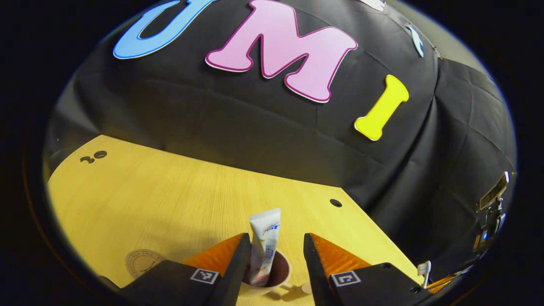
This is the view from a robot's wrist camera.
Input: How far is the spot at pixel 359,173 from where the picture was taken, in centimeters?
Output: 59.0 centimeters
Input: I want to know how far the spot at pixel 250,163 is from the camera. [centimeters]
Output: 51.2 centimeters
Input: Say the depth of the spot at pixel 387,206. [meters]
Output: 0.614 meters
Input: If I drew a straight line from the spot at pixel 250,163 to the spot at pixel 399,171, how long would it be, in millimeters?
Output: 714 millimeters
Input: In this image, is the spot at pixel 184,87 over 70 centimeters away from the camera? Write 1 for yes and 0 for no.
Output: 0
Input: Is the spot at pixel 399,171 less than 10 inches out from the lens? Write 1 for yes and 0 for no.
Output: 0
